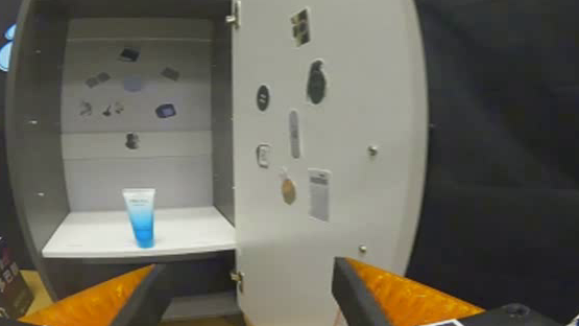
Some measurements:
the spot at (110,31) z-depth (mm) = 775
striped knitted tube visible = False
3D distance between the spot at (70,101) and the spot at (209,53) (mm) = 411
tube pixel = (141,216)
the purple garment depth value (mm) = Purple garment not visible
